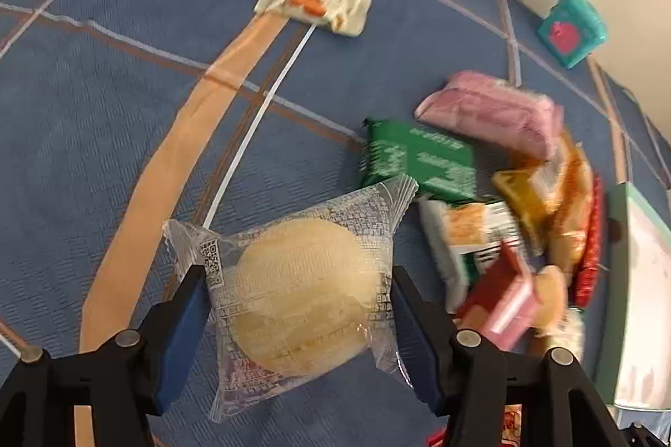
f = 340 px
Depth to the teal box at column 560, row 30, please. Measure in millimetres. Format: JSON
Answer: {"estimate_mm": 309}
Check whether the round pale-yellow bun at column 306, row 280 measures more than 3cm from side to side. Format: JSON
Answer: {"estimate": true}
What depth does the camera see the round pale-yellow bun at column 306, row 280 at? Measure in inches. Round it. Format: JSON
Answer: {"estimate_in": 4}
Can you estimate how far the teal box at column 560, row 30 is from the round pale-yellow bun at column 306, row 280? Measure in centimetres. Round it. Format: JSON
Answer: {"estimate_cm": 46}
